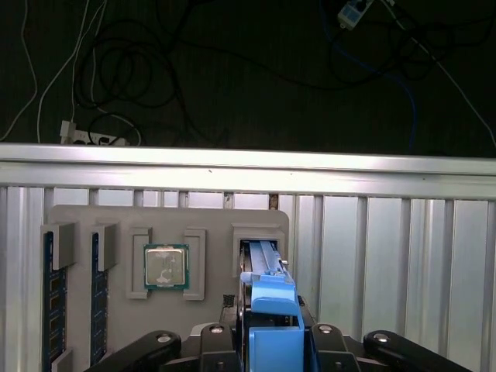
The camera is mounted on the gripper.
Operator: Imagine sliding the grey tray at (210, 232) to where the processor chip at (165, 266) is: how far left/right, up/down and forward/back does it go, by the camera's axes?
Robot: left by 36 millimeters / down by 26 millimeters / back by 11 millimeters
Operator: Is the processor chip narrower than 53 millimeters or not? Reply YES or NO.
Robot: YES
